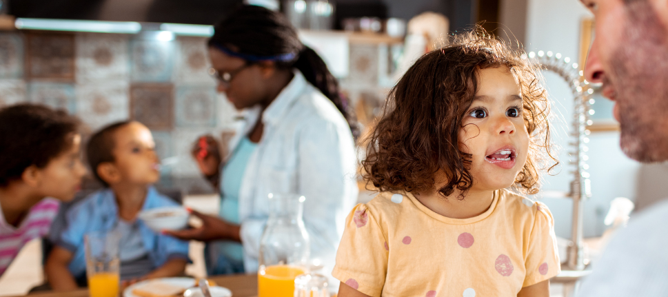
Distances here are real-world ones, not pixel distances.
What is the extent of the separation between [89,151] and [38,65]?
1.69 meters

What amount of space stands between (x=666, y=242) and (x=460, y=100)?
461 mm

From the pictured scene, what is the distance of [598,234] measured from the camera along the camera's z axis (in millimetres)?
3093

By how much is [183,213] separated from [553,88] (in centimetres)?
214

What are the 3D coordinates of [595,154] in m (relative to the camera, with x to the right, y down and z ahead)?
(1.59, 0.03, 3.51)

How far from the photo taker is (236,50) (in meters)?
1.63

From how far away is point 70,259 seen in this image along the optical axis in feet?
6.09

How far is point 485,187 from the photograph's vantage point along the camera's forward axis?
804 millimetres

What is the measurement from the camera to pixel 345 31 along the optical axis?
143 inches

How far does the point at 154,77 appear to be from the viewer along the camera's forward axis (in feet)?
11.9

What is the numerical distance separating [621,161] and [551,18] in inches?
44.2

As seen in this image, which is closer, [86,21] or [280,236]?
[280,236]

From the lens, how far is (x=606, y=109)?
140 inches

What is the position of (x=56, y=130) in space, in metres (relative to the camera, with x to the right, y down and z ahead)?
(-0.83, -0.05, 1.77)

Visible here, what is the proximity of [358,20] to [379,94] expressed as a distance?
0.57 m

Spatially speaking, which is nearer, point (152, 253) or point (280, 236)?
point (280, 236)

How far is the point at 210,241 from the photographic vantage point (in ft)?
5.69

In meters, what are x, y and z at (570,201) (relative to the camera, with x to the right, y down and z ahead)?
(1.17, 0.26, 2.86)

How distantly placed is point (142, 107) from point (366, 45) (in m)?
1.49

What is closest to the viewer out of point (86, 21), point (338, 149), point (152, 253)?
point (338, 149)

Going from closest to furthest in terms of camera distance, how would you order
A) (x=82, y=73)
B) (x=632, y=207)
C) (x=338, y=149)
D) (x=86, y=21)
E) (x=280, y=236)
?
1. (x=280, y=236)
2. (x=632, y=207)
3. (x=338, y=149)
4. (x=86, y=21)
5. (x=82, y=73)

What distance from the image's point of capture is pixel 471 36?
35.9 inches

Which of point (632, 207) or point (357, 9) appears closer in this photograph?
point (632, 207)
